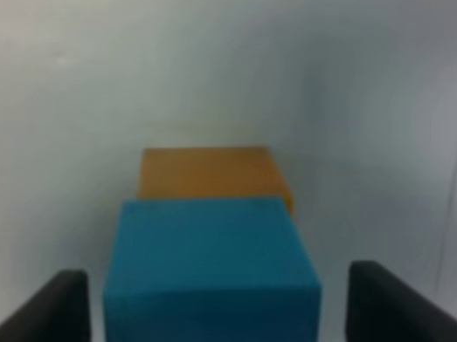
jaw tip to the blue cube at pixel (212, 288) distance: 1.7 cm
